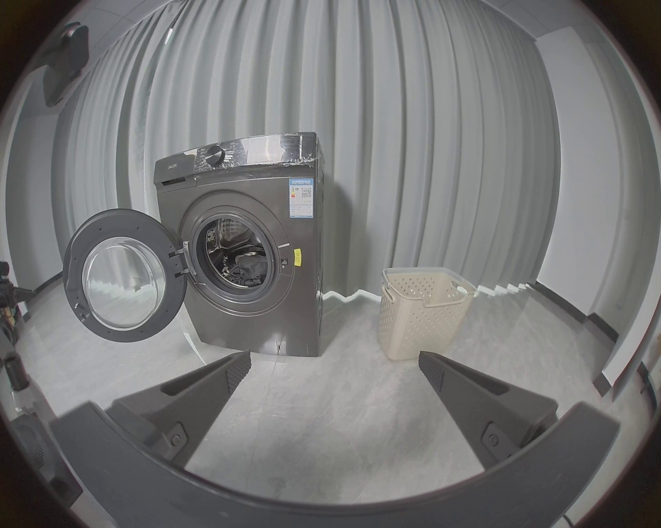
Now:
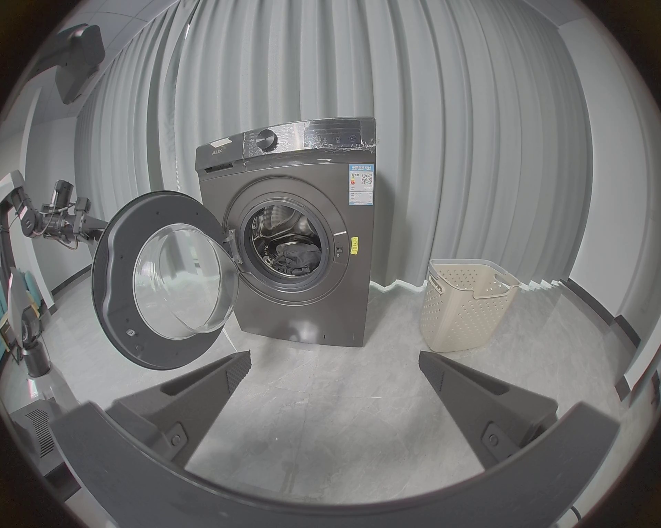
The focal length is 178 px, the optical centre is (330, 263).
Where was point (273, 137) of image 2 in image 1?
[220, 153]
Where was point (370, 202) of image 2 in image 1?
[310, 215]
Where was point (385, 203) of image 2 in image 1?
[343, 214]
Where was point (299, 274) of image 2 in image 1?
[251, 285]
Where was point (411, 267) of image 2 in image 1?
[372, 277]
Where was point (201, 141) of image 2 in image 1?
[168, 151]
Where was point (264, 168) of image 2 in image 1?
[212, 183]
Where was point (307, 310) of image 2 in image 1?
[259, 321]
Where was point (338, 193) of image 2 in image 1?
[280, 206]
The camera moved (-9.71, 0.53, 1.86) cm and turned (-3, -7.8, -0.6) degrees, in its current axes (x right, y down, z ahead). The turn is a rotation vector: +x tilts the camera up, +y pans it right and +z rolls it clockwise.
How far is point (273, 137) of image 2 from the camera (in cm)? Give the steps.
Same point in image 1: (220, 153)
Lens distortion: too large to triangulate
Depth ~ 41.1 cm
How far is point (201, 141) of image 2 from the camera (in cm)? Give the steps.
Same point in image 1: (168, 151)
Lens distortion: too large to triangulate
Depth ~ 86.0 cm
